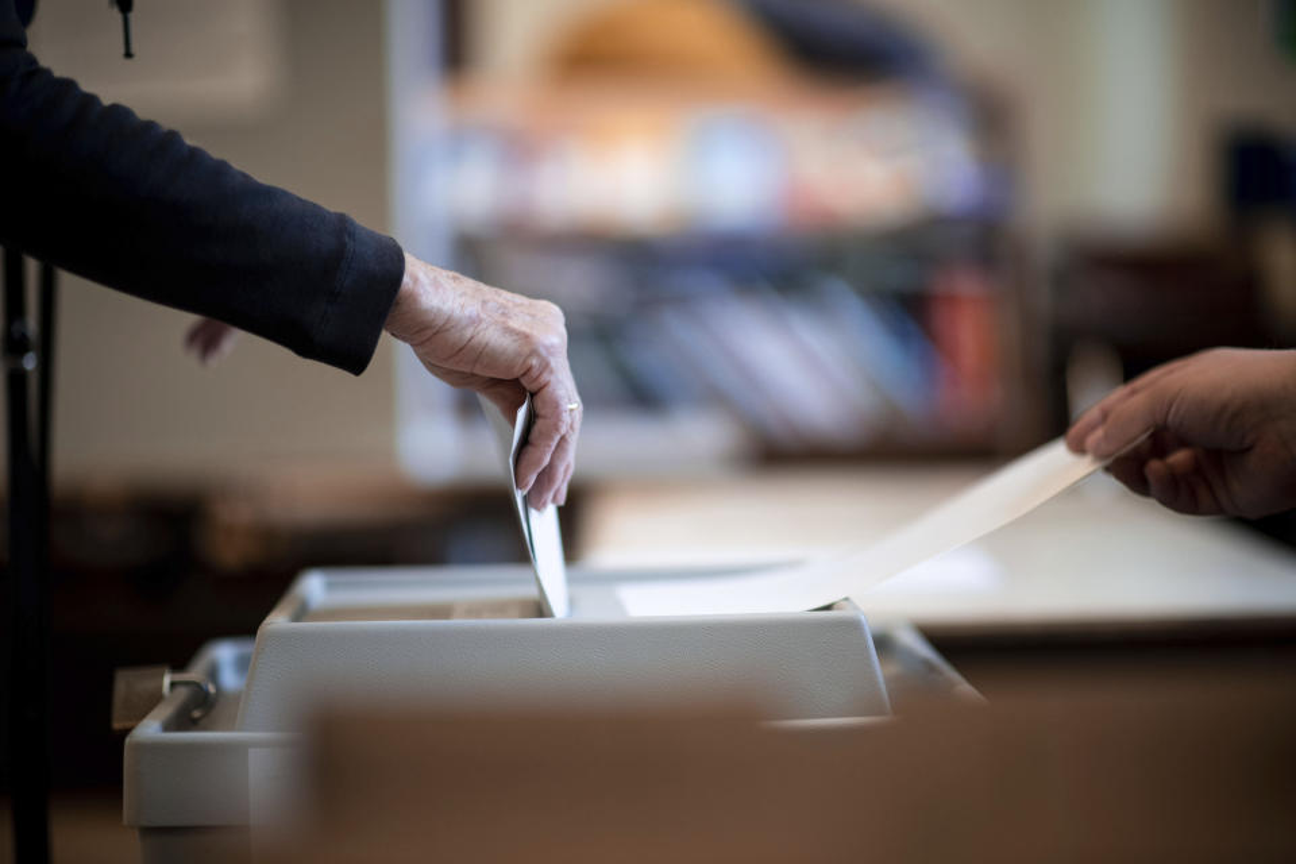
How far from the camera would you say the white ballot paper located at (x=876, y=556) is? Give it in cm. approximately 81.0 cm
